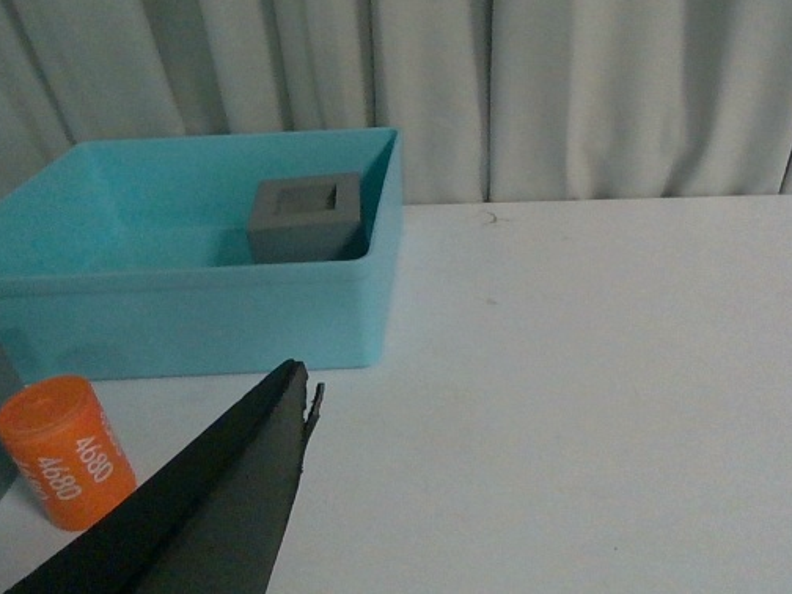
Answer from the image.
[request] What planar move lines the claw up with the orange cylinder, no forward motion?
[reply] left by 0.237 m, down by 0.188 m
[request] fingertips to the orange cylinder, forward component along the gripper's axis only?
[reply] approximately 0.153 m
[request] State the distance between the gripper fingertips and the gray cube at 304,217.
[reply] approximately 0.431 m
